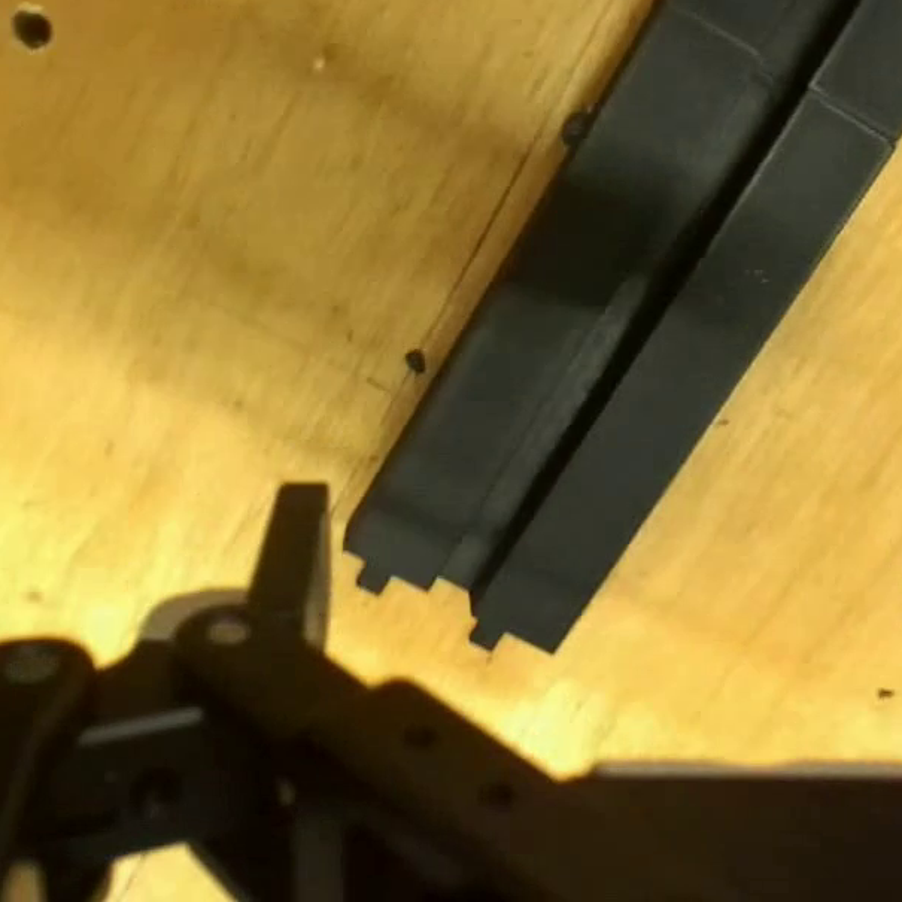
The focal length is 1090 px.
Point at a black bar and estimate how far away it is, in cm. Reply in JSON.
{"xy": [556, 549], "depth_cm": 28.3}
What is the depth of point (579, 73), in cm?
26.1
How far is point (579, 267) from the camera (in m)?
0.267
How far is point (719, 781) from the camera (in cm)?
9.6
